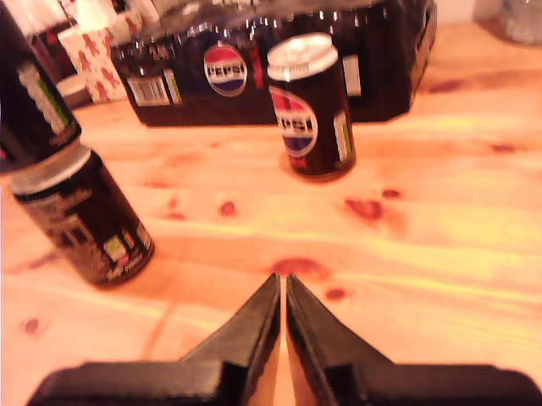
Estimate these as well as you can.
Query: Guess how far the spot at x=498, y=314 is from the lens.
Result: 22.1 centimeters
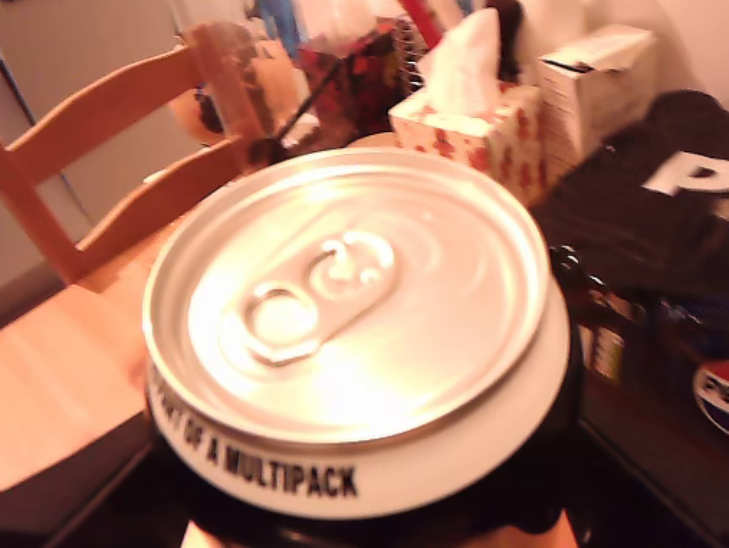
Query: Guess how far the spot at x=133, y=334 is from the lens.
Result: 66.2 centimeters
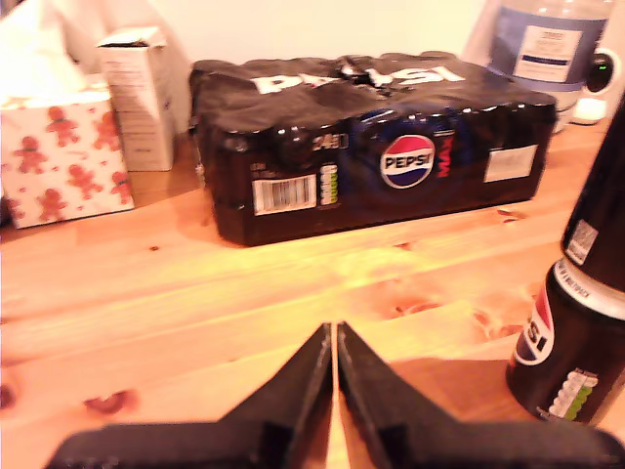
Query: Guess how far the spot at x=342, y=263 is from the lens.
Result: 43.0 centimeters
